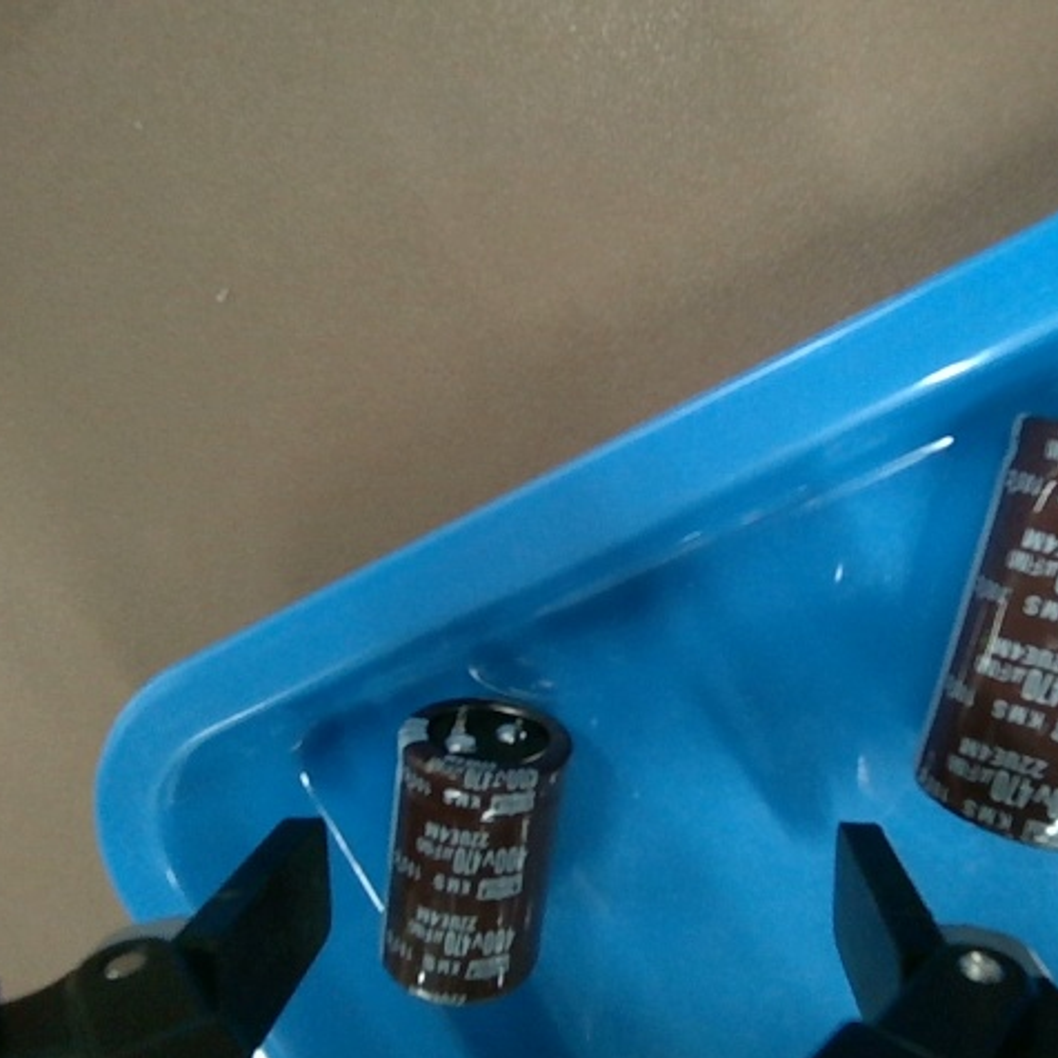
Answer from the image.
**Question:** Can I get the width of the capacitor, in inches? Format: JSON
**Answer:** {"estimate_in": 1.1}

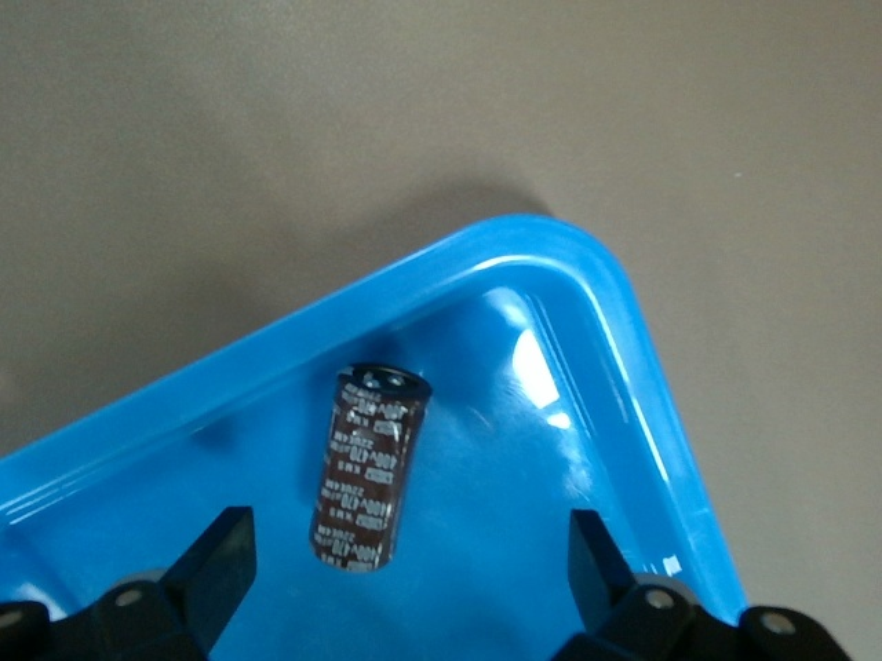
**Question:** Can I get the width of the brown capacitor, in inches? Format: JSON
**Answer:** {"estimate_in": 1.0}

